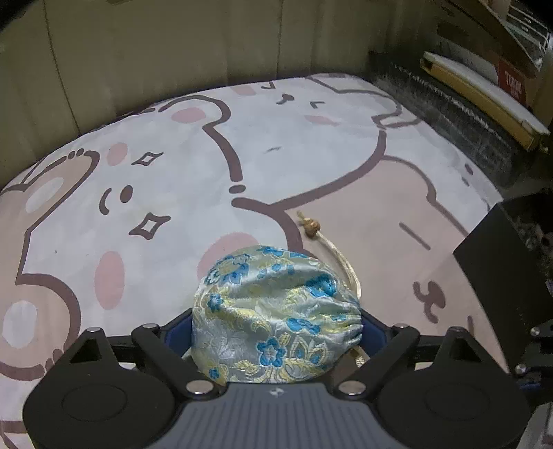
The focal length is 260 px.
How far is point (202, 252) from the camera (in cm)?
18.4
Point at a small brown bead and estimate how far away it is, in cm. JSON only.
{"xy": [311, 227], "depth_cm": 19.4}
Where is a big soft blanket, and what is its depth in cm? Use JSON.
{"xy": [311, 145], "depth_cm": 26.6}
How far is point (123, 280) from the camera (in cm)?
16.8
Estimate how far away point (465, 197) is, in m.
0.25
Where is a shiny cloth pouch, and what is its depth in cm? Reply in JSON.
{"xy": [276, 314], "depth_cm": 12.0}
